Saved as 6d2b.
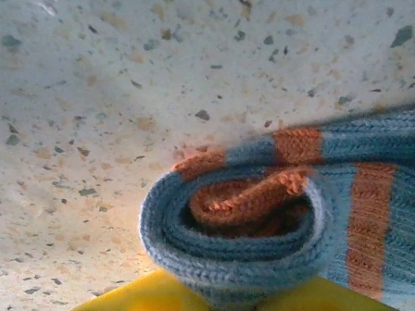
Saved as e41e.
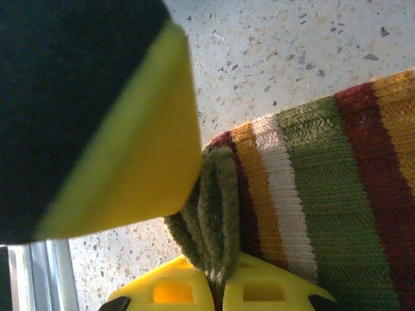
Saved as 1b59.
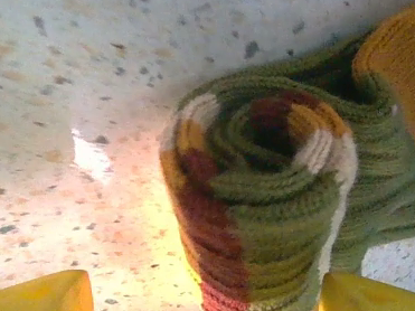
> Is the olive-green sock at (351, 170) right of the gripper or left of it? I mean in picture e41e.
right
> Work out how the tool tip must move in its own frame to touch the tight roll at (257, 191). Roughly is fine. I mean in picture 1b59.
1 centimetre right; 3 centimetres up; 0 centimetres forward
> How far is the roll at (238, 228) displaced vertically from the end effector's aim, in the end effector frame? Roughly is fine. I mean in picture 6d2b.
2 centimetres up
